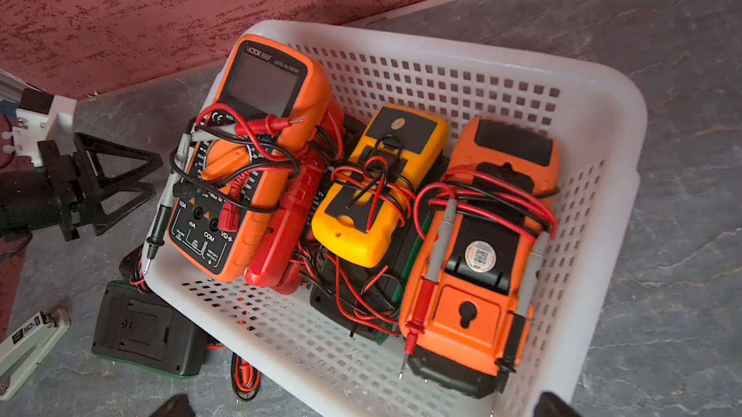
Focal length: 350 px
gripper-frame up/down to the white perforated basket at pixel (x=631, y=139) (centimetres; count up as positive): 3
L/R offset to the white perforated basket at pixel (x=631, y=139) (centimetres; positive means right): 16
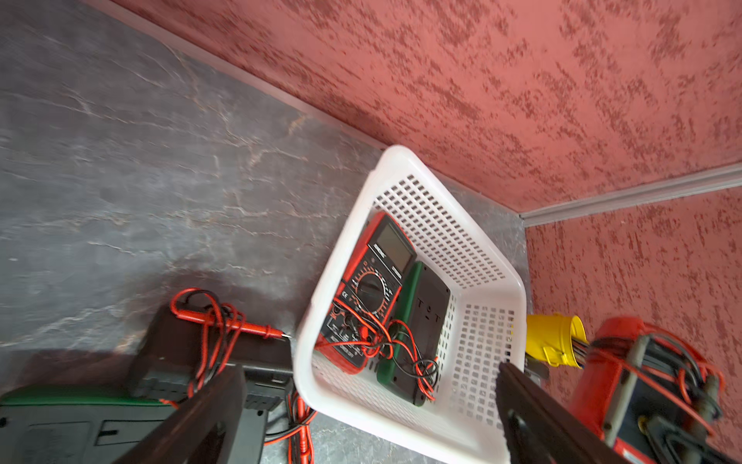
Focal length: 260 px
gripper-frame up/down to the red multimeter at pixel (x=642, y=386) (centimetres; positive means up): -12
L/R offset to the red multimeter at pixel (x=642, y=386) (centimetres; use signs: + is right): 23
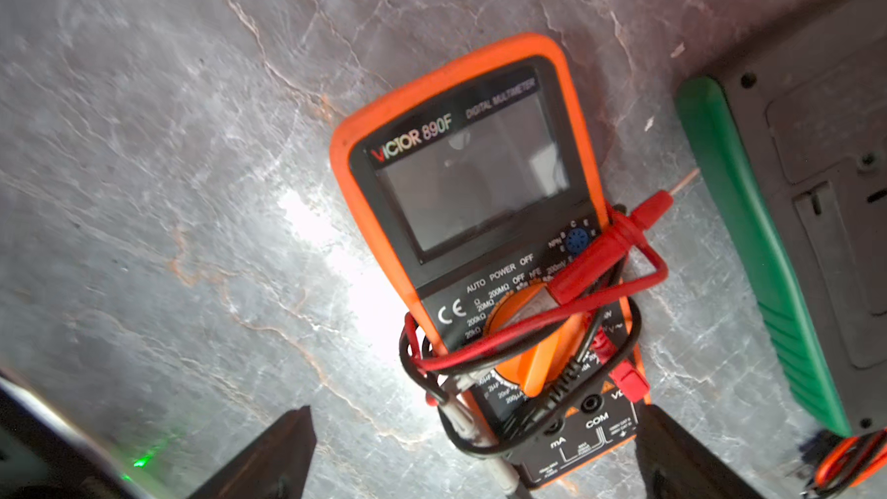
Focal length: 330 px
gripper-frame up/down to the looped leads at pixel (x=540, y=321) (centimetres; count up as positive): 1
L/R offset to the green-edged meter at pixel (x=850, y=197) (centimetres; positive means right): 14
